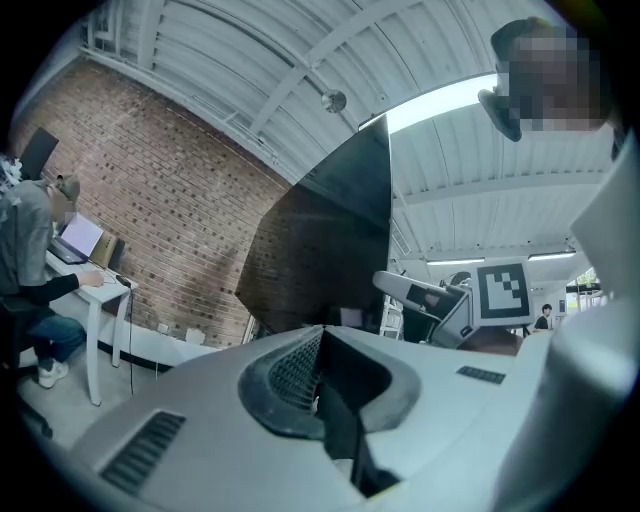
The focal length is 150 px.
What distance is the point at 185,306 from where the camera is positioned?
40.67 inches

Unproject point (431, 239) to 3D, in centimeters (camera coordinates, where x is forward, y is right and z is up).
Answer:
(249.8, 216.9, 27.8)

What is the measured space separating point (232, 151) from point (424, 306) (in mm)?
2010

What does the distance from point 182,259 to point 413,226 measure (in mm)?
3101

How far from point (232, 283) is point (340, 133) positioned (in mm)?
1931

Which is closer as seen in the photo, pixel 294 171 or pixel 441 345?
pixel 441 345

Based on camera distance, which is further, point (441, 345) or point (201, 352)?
point (201, 352)

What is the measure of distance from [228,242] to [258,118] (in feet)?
4.47

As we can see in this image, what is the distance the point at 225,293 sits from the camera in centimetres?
129.3

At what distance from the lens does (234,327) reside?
1.31 m

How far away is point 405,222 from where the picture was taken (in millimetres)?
2379

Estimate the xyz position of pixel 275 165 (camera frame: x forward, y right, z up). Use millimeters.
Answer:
(1685, -535, 1103)

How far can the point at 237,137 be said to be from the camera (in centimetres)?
130.8

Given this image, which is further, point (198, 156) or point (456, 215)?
point (456, 215)

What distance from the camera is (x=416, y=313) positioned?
15.0cm

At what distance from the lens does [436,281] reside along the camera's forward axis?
4034 mm

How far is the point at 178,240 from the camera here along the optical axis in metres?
1.03
